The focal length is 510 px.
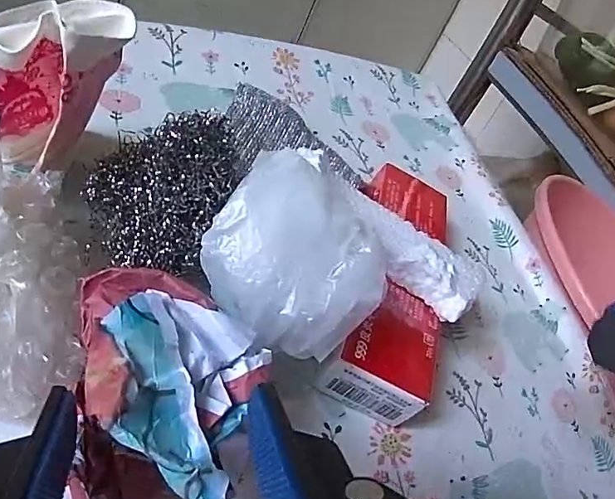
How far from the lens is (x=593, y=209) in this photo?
0.47 m

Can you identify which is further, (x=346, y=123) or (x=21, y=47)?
(x=346, y=123)

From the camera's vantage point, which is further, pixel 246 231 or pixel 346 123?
pixel 346 123

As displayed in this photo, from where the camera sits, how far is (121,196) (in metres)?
0.17

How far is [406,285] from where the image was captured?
8.34 inches

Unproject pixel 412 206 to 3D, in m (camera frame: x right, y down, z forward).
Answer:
(0.055, -0.022, 0.259)

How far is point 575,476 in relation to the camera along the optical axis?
0.23 m

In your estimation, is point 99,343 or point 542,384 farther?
point 542,384

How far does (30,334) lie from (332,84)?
286 mm

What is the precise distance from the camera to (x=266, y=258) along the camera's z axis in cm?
14.3

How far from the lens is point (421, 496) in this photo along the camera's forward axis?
18.3 centimetres

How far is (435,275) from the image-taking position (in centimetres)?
20.9

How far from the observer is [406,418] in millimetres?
191

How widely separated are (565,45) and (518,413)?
49.7 centimetres

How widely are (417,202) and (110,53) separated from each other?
170 mm

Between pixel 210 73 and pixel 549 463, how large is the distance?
0.29 meters

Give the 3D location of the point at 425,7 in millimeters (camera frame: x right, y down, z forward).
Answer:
(308, -560, 1099)

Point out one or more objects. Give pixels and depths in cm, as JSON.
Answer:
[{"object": "crumpled red-and-blue printed wrapper", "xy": [161, 370], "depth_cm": 11.7}, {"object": "white plastic bag", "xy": [295, 254], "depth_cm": 14.7}]
